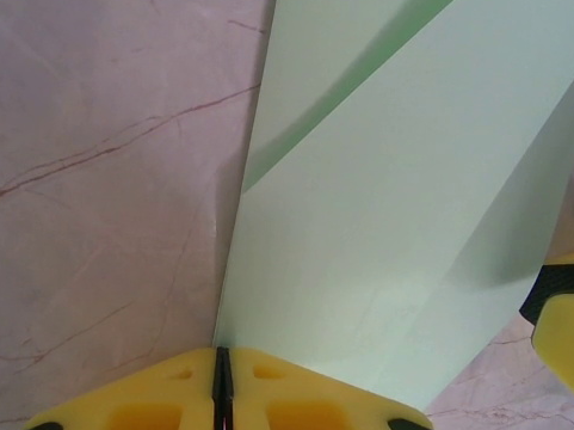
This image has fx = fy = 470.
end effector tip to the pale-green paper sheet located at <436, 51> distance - 3.0 in
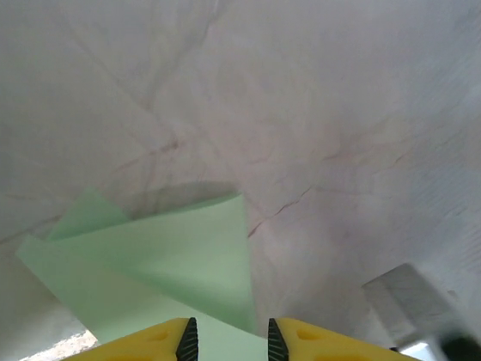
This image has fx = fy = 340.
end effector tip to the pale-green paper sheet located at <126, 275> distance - 1.8 in
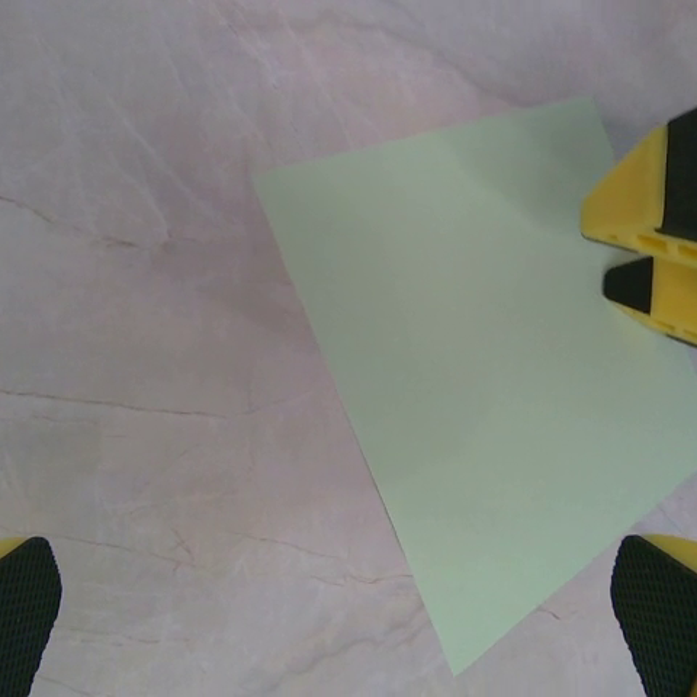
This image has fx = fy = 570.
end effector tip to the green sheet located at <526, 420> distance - 6.3 in
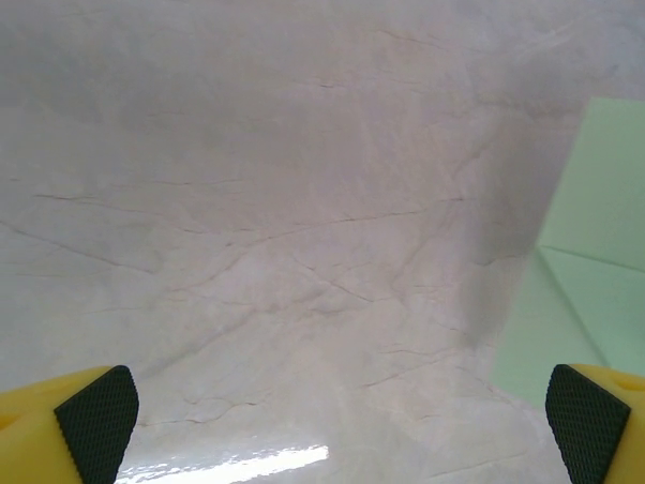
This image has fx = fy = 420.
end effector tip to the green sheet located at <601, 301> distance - 8.1 in
